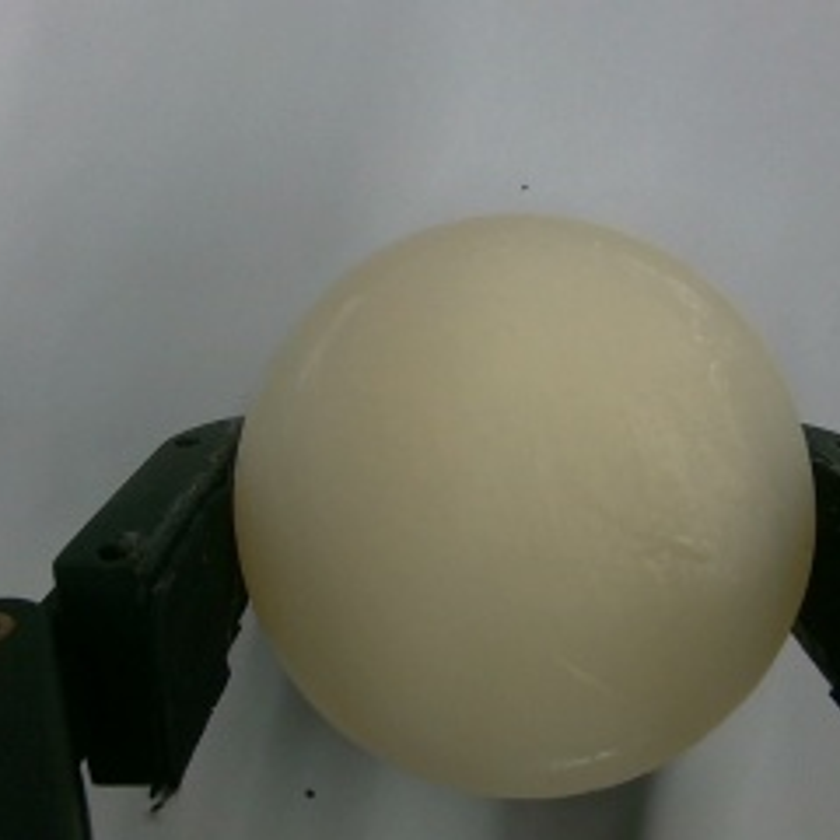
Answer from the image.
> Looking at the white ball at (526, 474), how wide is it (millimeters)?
approximately 58 mm
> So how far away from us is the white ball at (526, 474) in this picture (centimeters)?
approximately 7.4 cm
